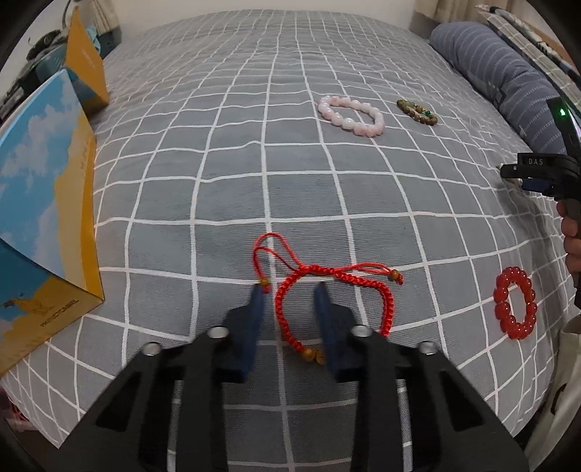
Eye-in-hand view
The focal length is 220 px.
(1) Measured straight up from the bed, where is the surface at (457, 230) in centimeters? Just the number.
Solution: 0.0
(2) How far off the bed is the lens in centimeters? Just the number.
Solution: 11.7
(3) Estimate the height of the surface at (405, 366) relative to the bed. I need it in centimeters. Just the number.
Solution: 4.5
